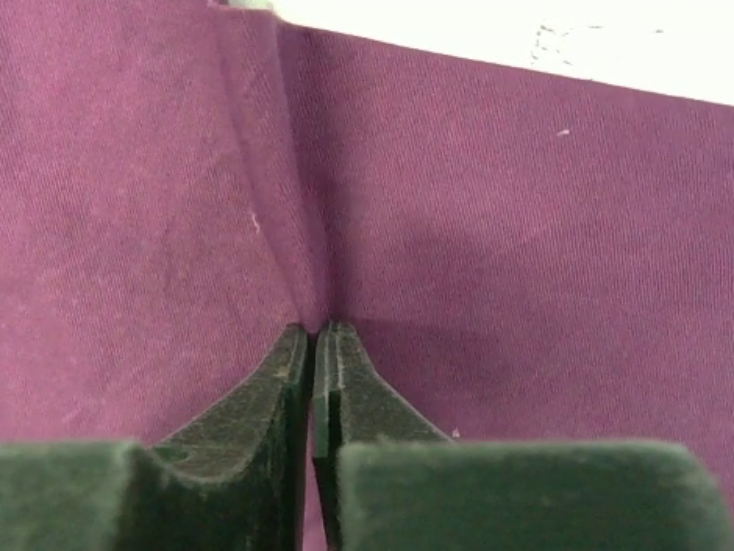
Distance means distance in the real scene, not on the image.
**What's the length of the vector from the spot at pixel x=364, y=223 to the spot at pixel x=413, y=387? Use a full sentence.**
Taking depth into account, the spot at pixel x=364, y=223 and the spot at pixel x=413, y=387 are 4.2 cm apart.

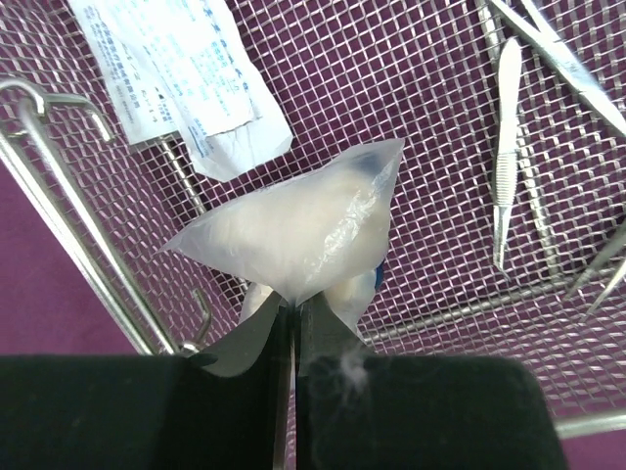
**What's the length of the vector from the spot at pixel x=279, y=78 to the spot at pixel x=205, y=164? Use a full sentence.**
Taking depth into account, the spot at pixel x=279, y=78 and the spot at pixel x=205, y=164 are 4.9 cm apart.

